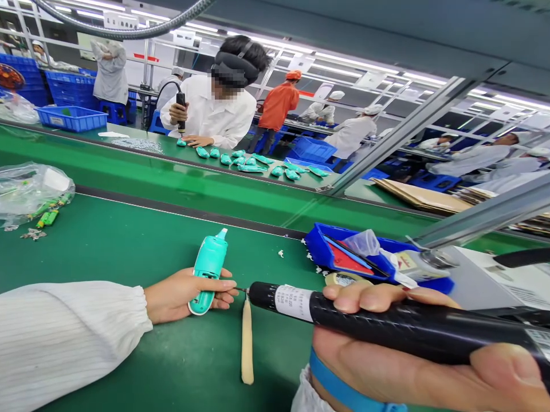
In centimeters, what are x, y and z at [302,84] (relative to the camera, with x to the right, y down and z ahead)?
(35.5, -232.3, 300.8)

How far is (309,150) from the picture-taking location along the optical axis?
317.4 centimetres

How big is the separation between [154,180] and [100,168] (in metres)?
0.261

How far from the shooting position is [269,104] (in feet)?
9.749

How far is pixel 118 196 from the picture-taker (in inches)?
12.04

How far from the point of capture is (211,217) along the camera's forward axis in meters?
0.398

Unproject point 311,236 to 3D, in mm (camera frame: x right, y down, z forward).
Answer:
(69, 87, 466)

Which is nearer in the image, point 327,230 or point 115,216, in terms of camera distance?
point 115,216

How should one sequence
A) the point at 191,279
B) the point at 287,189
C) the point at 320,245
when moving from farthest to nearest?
the point at 287,189, the point at 320,245, the point at 191,279

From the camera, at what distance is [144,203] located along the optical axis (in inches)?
13.10

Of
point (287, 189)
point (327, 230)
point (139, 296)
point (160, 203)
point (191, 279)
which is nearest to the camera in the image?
point (139, 296)

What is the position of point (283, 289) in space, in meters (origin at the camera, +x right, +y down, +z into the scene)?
(0.006, 0.113, 0.209)

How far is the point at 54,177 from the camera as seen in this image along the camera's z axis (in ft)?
0.618

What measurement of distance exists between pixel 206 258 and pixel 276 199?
0.670m

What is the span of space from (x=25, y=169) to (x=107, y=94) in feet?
9.461

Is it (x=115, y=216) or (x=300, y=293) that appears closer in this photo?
(x=300, y=293)

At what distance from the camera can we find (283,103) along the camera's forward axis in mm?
2925

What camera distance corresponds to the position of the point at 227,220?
0.418m

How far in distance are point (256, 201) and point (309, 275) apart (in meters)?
0.595

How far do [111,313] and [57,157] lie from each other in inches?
31.04

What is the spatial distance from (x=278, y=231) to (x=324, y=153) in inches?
123.80

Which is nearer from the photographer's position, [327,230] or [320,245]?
[320,245]

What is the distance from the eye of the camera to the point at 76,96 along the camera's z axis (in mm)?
1416
